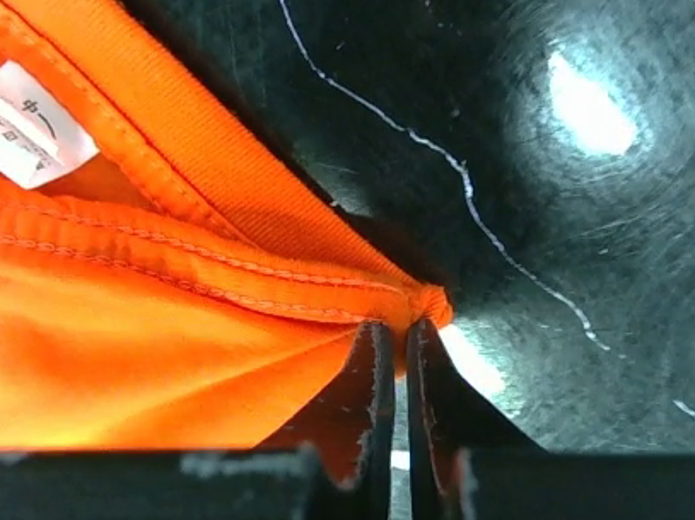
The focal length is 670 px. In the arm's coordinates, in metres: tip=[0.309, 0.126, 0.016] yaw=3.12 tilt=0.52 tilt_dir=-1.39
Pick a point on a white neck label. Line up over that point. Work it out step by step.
White neck label: at (2, 116)
Going straight down, the gripper lands at: (405, 321)
Gap right in the picture ≈ -0.082 m
Gap up in the picture ≈ 0.048 m
Picture right, in the arm's axes = (cos(yaw), sin(yaw)) = (cos(3.12), sin(3.12)) = (-1.000, 0.022)
Picture up, in the arm's axes = (-sin(yaw), cos(yaw)) = (-0.022, -1.000)
Move = gap right * picture right + gap up * picture up = -0.082 * (-1.000, 0.022) + 0.048 * (-0.022, -1.000) = (0.081, -0.050) m
Goal = tip + move = (0.309, 0.126) + (0.081, -0.050) = (0.390, 0.076) m
Length of the move = sqrt(0.081^2 + (-0.050)^2) = 0.095 m
Lined up before the move (within 0.02 m)? 0.095 >= 0.02, so no
